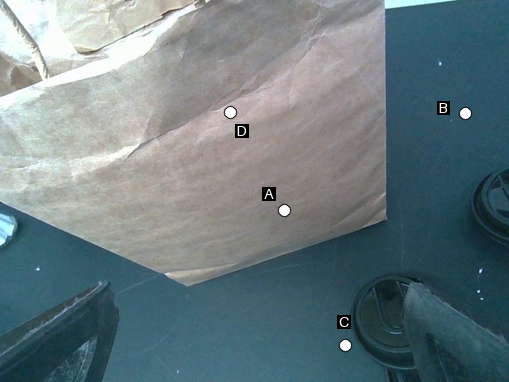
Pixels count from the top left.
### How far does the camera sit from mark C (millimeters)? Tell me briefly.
That's 309 mm.

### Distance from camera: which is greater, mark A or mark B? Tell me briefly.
I think mark B.

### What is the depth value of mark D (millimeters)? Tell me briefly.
166 mm.

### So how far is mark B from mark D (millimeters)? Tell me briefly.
About 372 mm, straight-line.

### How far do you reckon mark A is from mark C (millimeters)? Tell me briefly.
Straight line: 160 mm.

